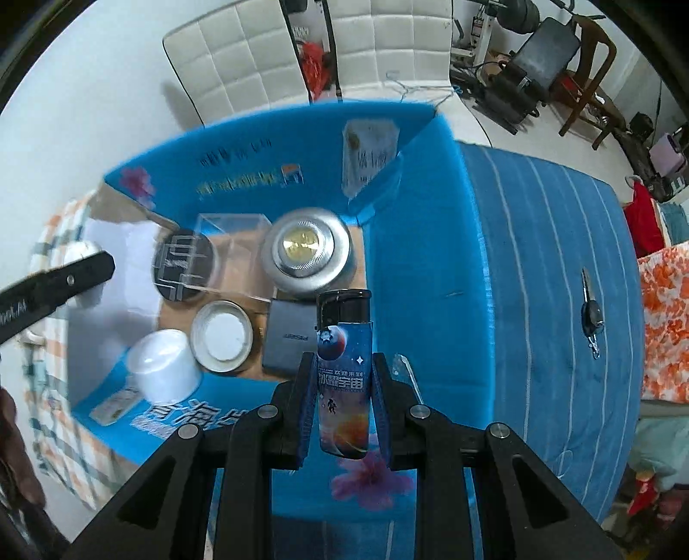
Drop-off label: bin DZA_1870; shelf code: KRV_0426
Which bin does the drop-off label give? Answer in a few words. Bin DZA_1870
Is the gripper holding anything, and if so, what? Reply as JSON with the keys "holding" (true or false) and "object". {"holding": true, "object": "lighter"}
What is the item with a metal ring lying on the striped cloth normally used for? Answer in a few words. Unlocking or starting something
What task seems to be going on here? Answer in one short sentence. The gripper seems to be moving an item into or out of the blue box.
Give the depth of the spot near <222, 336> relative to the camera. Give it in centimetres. Approx. 21.8 cm
